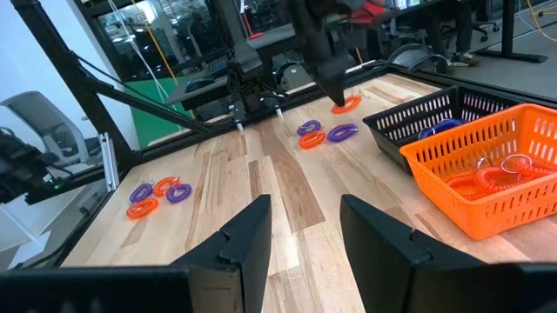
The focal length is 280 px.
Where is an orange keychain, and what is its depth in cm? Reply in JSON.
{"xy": [312, 139], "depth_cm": 52.8}
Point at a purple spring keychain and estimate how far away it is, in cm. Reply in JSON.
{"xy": [343, 131], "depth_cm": 52.0}
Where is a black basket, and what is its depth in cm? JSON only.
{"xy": [457, 103], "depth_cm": 41.4}
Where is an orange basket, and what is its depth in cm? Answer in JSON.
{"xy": [517, 130], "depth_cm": 31.4}
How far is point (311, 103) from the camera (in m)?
0.727
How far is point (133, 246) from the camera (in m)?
0.418
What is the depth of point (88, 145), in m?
2.776
